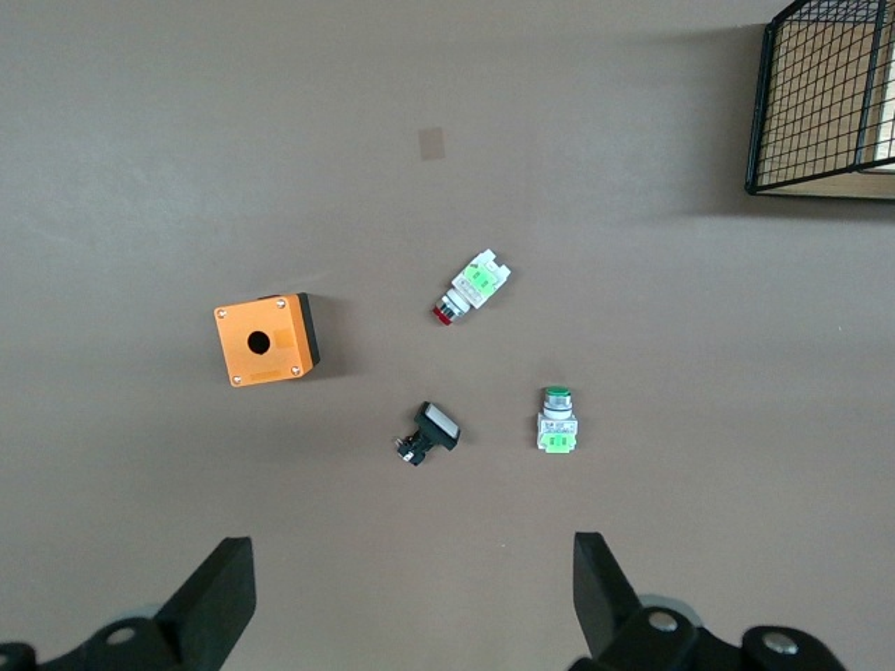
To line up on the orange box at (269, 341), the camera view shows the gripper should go up.
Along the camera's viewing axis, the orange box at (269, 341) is fifty-one centimetres out.
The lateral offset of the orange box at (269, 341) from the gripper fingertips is sixteen centimetres left.
